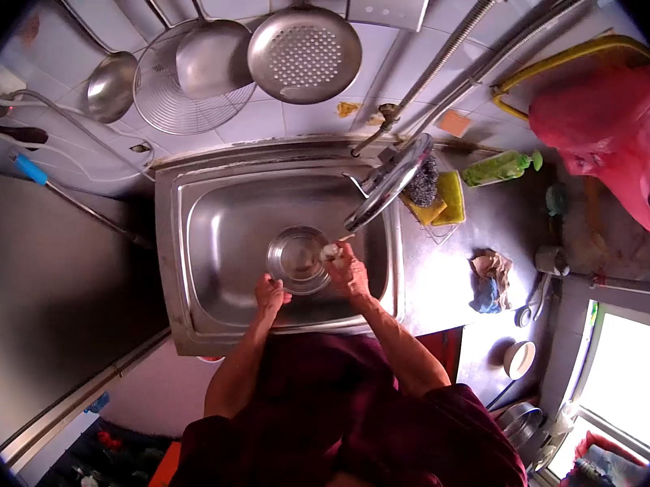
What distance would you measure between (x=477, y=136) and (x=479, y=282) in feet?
1.421

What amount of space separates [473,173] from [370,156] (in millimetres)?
306

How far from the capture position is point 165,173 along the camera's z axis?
56.8 centimetres

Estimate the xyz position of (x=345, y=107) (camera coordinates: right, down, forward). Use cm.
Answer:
(3.9, -26.7, 43.8)

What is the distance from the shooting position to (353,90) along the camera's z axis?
389mm

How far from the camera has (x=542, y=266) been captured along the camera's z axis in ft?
2.139

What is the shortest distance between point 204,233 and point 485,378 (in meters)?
1.073

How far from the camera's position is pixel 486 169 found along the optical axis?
1.783 feet

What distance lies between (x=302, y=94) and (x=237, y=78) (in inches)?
3.31

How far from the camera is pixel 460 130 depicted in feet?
1.526

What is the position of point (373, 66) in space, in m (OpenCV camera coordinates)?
(0.078, -0.293, 0.330)

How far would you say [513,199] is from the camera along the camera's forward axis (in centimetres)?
67.0

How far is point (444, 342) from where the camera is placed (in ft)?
2.564

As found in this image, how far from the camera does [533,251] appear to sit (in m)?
0.686

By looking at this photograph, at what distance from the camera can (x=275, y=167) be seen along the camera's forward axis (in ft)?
1.995

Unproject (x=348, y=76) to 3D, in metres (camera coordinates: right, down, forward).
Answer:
(0.025, -0.185, 0.230)
